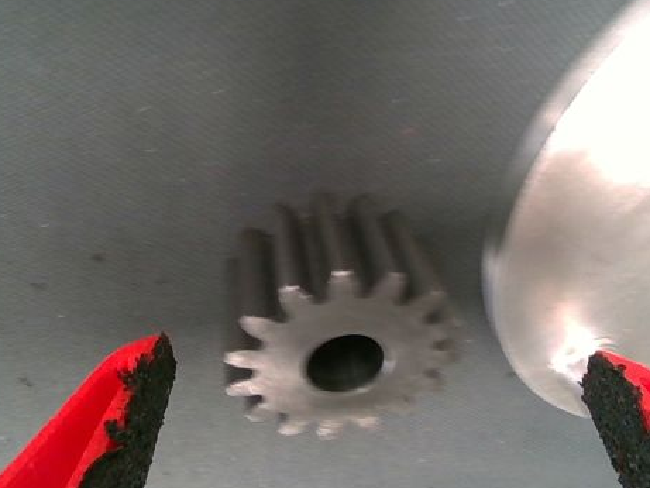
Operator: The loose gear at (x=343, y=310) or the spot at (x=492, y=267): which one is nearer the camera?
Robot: The loose gear at (x=343, y=310).
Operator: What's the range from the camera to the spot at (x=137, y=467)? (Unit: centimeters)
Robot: 8.1 centimetres.
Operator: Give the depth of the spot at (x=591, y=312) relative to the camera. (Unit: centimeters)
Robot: 12.4 centimetres.
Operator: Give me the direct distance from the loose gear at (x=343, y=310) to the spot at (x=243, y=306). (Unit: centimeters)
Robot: 1.6 centimetres.
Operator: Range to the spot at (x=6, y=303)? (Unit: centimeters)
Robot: 10.9 centimetres.
